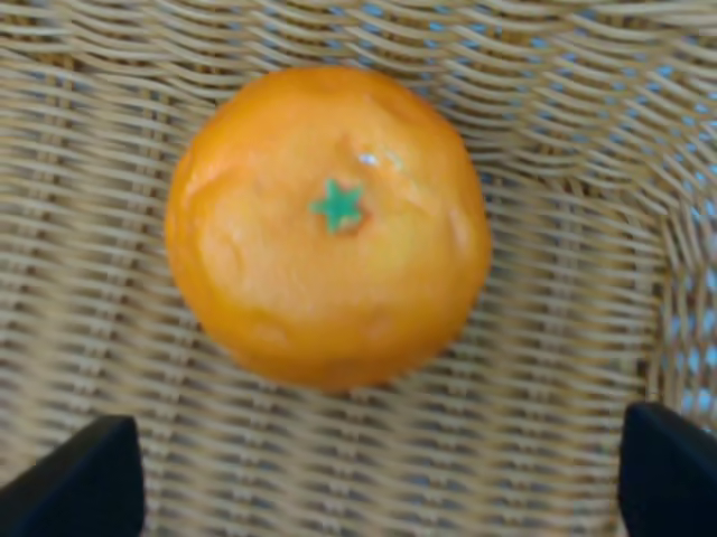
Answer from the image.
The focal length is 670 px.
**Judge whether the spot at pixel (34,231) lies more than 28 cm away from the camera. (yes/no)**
No.

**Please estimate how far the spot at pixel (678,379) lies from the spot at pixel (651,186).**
6.3 cm.

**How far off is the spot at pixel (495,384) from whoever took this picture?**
22.2 cm.

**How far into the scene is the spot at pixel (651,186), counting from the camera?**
22.2 cm.

